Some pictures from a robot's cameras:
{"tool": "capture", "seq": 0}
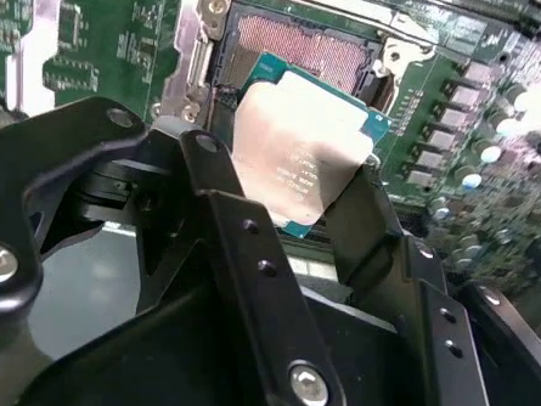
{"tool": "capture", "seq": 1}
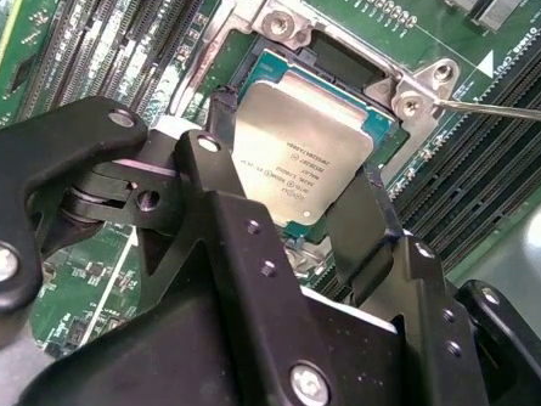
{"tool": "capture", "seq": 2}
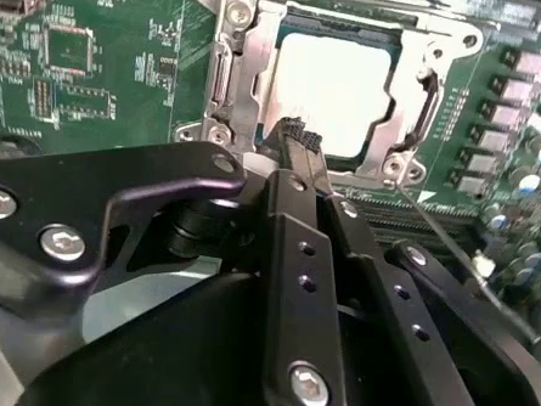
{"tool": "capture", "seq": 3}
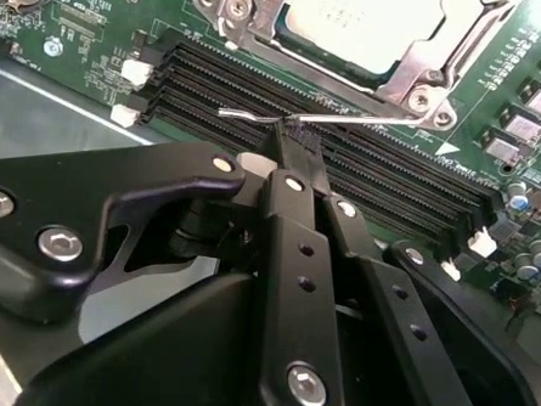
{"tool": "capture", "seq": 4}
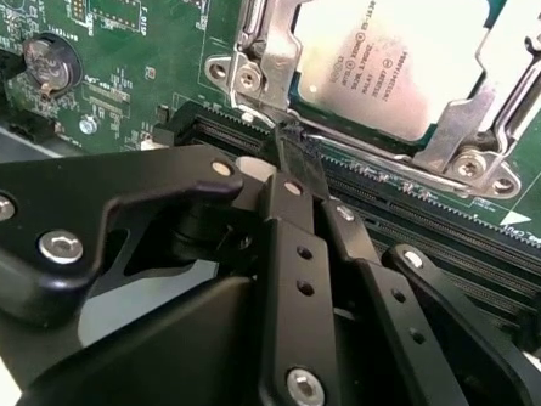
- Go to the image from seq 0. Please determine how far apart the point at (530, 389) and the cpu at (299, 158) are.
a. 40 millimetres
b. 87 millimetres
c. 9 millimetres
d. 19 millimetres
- b
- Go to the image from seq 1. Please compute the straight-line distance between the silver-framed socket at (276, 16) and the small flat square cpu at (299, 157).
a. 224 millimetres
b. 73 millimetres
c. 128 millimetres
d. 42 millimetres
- d
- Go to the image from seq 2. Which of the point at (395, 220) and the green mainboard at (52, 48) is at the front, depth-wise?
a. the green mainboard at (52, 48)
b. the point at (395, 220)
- a
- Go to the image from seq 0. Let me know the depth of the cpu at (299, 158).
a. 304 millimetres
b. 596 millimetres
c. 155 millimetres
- c
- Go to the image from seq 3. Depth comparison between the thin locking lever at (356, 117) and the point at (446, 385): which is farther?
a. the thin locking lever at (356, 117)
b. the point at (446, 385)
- a
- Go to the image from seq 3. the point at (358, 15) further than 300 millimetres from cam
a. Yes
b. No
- b
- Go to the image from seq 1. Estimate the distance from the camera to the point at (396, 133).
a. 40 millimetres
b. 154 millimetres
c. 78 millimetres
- b
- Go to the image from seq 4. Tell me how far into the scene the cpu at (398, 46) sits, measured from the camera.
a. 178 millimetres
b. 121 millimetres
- b
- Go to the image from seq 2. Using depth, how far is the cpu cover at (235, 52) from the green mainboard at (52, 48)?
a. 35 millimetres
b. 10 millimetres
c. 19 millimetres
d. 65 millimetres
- d
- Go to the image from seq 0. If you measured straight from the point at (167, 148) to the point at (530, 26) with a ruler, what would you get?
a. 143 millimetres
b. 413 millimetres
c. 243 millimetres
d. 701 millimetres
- a
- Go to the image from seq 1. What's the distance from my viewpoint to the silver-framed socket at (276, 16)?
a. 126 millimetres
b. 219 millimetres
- a
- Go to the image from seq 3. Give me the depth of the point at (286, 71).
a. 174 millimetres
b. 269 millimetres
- a
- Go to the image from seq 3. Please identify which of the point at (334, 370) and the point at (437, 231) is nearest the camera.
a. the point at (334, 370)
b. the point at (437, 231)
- a
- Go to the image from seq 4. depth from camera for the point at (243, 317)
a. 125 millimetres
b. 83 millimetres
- b
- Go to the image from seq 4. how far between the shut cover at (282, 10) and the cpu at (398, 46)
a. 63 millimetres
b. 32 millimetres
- b
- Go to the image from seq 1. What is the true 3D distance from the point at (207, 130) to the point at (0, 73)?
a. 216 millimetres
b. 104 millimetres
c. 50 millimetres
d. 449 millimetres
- c
